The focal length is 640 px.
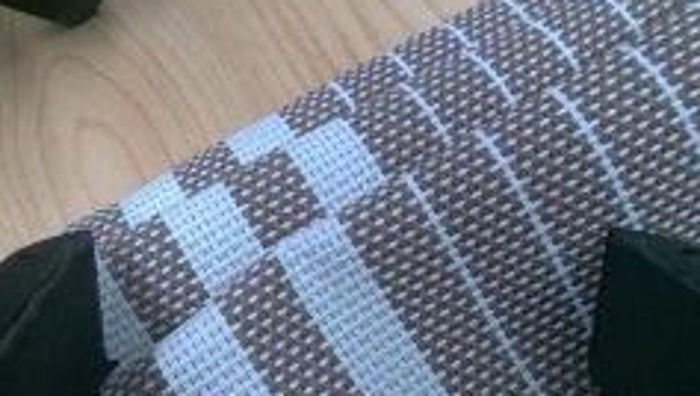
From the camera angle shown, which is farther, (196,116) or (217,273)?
(196,116)

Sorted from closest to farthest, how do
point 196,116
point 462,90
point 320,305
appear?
point 320,305
point 462,90
point 196,116

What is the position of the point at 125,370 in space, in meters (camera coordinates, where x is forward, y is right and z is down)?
(0.085, -0.031, 0.024)

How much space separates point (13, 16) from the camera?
15.9 centimetres

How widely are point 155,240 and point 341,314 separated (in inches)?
1.20

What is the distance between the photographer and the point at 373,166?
0.101m

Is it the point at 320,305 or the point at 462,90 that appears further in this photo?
the point at 462,90

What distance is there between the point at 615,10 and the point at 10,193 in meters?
0.125

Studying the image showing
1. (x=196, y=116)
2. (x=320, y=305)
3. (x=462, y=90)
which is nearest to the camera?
(x=320, y=305)

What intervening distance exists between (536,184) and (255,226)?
4.1 centimetres

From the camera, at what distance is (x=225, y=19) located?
15.4cm

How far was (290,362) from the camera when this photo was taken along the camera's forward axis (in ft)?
0.279

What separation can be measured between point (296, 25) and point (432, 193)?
0.254 ft

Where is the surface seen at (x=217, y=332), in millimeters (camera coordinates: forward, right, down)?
(85, -18, 18)

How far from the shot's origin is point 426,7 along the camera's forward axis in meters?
0.152

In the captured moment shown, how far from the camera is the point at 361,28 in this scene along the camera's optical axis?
150 millimetres

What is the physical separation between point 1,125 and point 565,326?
127 millimetres

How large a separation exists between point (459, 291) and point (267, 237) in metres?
0.029

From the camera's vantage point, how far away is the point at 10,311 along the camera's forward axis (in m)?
0.065

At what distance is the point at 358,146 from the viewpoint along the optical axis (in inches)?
4.03

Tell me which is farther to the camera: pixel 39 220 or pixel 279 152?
pixel 39 220

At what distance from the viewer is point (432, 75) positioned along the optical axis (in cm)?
11.3

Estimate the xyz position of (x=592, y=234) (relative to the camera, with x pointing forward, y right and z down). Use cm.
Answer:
(9.4, 3.4, 0.5)
